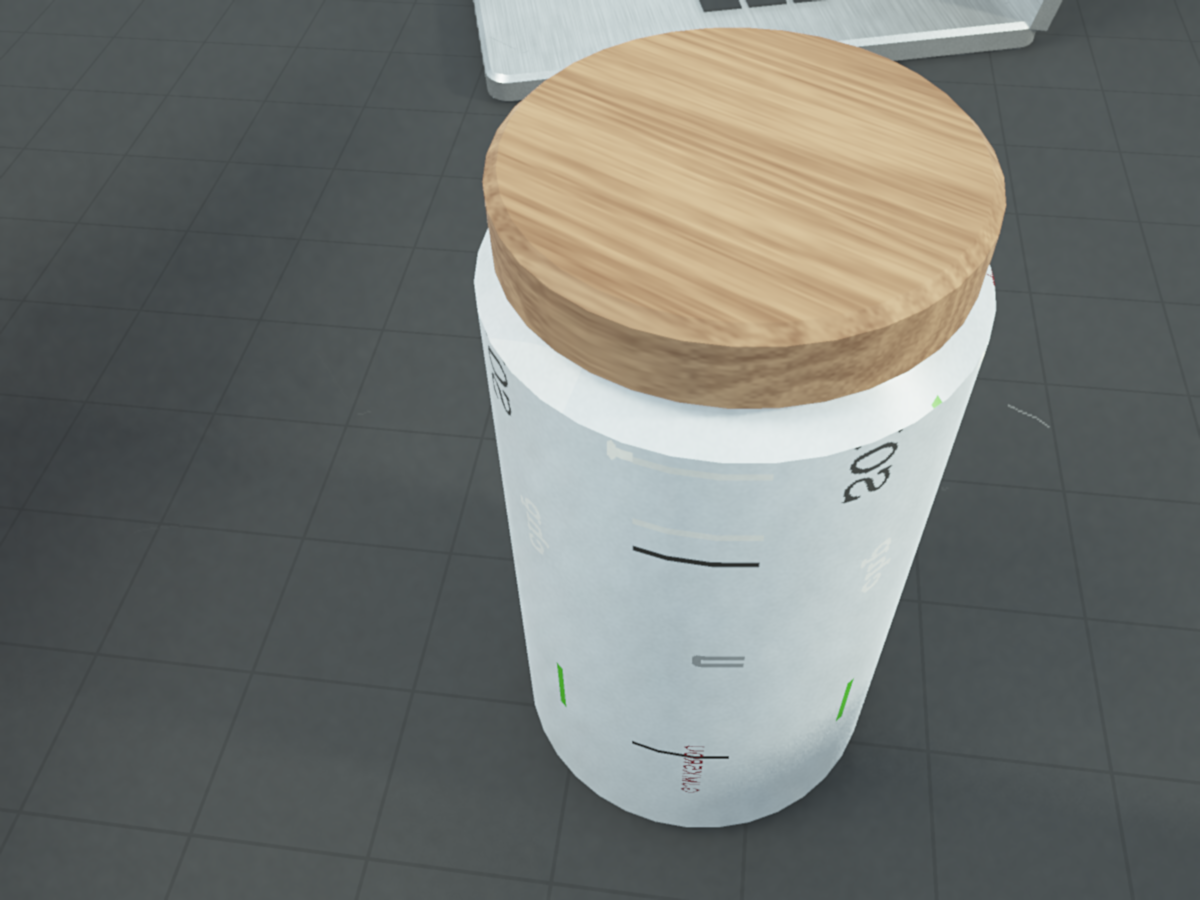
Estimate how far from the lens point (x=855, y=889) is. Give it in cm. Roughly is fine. 23 centimetres.
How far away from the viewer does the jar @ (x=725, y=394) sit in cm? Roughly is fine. 14 centimetres.
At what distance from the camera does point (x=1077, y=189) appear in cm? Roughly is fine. 39 centimetres.
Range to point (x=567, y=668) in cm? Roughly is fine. 21 centimetres.
